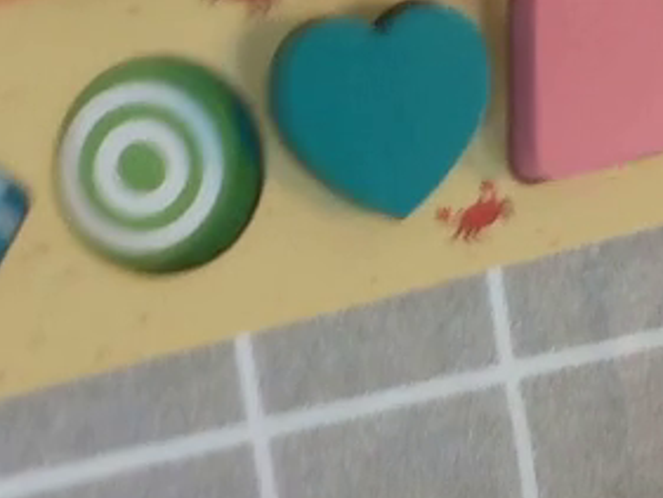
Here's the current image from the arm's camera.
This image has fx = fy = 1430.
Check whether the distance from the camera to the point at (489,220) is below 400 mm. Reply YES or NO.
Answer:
YES
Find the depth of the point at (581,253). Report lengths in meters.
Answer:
Approximately 0.267 m
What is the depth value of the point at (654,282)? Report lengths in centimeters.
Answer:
Approximately 27.2 cm
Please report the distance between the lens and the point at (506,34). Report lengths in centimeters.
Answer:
Approximately 25.2 cm
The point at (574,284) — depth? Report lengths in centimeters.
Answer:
Approximately 26.7 cm
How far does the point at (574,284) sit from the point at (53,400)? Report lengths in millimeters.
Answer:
Approximately 97 mm
